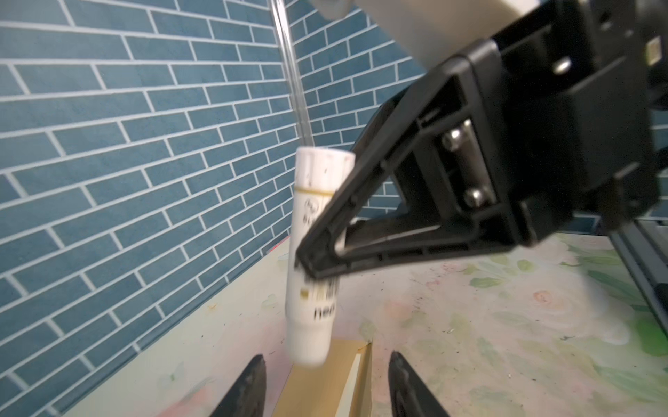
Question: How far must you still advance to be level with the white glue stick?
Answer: 1.1 in

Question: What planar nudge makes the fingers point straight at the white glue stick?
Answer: 0.0 in right; 2.6 in up

